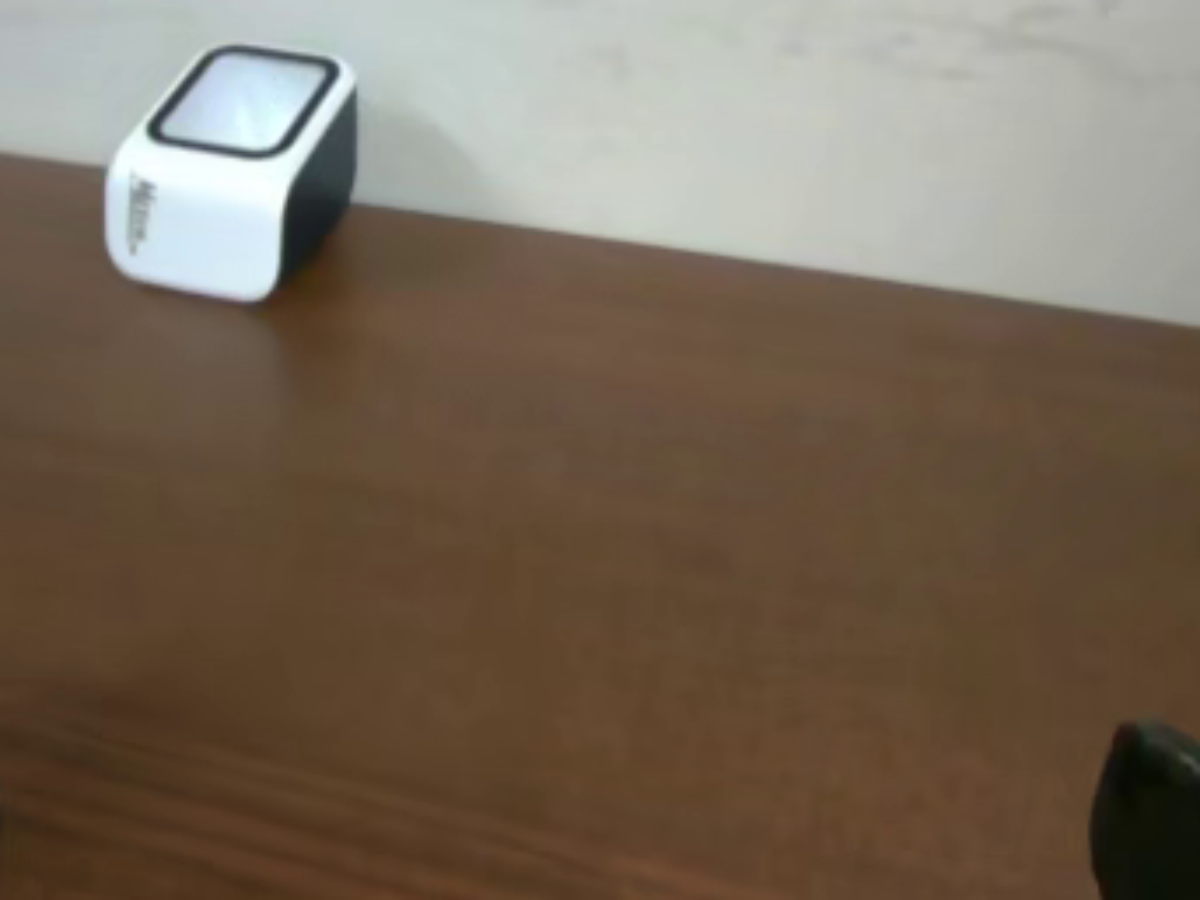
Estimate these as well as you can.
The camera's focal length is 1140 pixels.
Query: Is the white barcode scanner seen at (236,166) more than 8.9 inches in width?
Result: nope
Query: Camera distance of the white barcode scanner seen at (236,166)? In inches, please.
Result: 20.4 inches
